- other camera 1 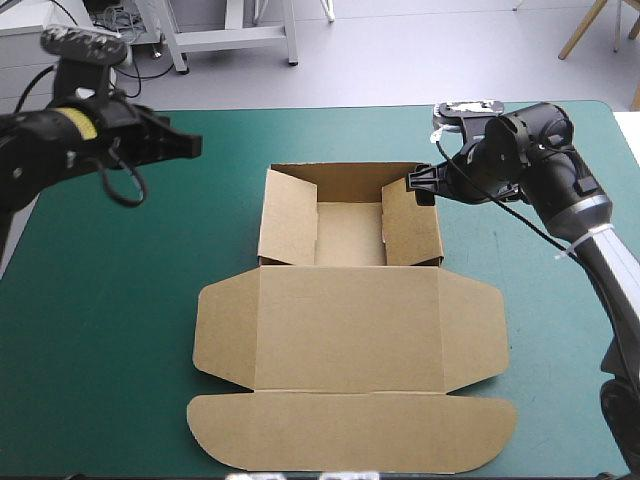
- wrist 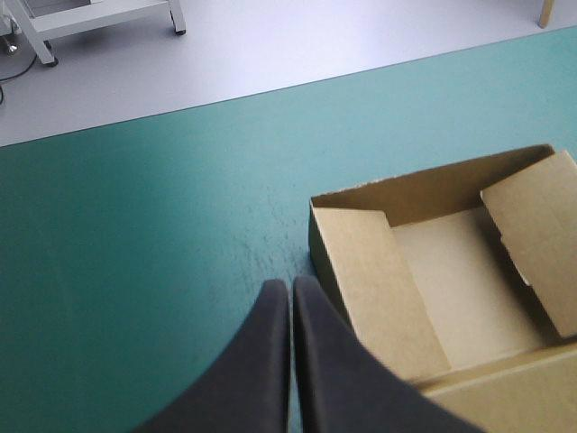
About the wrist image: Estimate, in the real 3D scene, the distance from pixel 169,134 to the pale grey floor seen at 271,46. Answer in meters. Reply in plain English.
They're about 1.373 m apart.

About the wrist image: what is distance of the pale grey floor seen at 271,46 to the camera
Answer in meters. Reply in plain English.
1.909 m from the camera.

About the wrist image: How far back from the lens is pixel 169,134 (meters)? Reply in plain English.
Somewhere near 0.654 m.

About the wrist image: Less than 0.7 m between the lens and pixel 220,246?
Yes

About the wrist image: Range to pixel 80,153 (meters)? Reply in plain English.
Estimated at 0.639 m.

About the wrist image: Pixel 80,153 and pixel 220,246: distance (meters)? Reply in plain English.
Close to 0.258 m.

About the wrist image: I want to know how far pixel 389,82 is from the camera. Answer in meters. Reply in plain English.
0.700 m.

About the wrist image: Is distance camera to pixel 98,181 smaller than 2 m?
Yes

